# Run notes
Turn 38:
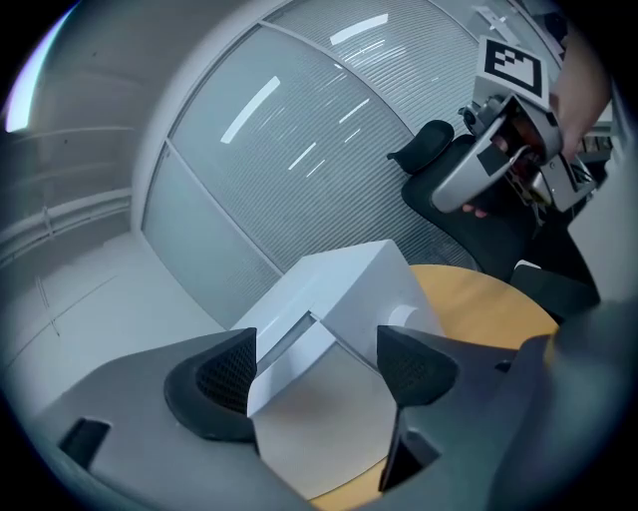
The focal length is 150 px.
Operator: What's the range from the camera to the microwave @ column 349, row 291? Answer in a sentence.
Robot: The estimated depth of the microwave @ column 349, row 291 from the camera is 4.2 in.
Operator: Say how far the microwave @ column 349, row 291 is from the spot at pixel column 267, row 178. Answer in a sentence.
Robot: distance from the microwave @ column 349, row 291 to the spot at pixel column 267, row 178 is roughly 34.0 in
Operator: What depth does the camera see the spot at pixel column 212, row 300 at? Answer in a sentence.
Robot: Measured from the camera, the spot at pixel column 212, row 300 is 46.8 in away.
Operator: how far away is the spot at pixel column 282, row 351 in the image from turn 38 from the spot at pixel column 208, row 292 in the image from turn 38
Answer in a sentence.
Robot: A string stretched from the spot at pixel column 208, row 292 in the image from turn 38 to the spot at pixel column 282, row 351 in the image from turn 38 would measure 57.4 in.
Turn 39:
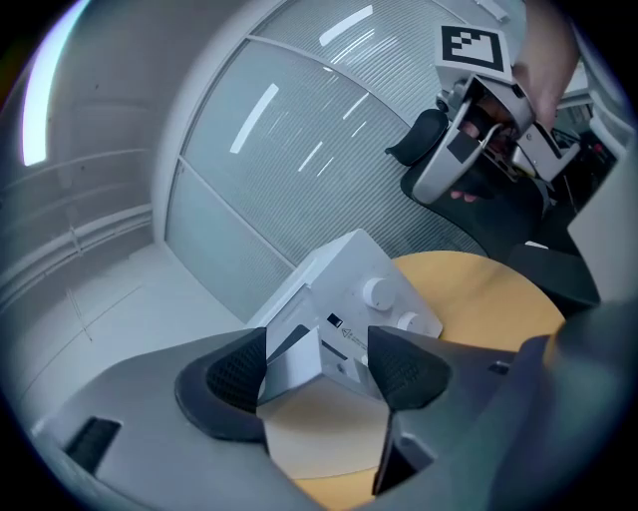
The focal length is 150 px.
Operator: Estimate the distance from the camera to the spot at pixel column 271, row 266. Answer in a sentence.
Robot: From the viewpoint of this photo, the spot at pixel column 271, row 266 is 42.7 in away.
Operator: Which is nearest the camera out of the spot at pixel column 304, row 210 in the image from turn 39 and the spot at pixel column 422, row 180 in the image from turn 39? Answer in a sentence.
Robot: The spot at pixel column 304, row 210 in the image from turn 39 and the spot at pixel column 422, row 180 in the image from turn 39 differ in depth, and the closer of them is the spot at pixel column 422, row 180 in the image from turn 39.
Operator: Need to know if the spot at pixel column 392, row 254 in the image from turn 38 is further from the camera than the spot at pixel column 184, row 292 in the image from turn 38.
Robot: No.
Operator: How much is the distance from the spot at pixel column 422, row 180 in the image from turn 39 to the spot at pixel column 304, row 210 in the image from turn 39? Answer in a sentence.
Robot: Between the spot at pixel column 422, row 180 in the image from turn 39 and the spot at pixel column 304, row 210 in the image from turn 39, the distance is 32.6 in.
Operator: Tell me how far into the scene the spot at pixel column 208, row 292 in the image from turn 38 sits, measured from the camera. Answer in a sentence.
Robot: Along the camera's viewing axis, the spot at pixel column 208, row 292 in the image from turn 38 is 45.8 in out.
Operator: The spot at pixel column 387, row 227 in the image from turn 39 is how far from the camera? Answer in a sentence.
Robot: The distance between the camera and the spot at pixel column 387, row 227 in the image from turn 39 comes out to 32.4 in.
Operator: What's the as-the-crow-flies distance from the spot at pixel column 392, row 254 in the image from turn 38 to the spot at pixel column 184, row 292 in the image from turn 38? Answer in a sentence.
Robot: Going straight from the spot at pixel column 392, row 254 in the image from turn 38 to the spot at pixel column 184, row 292 in the image from turn 38 covers 74.0 in.
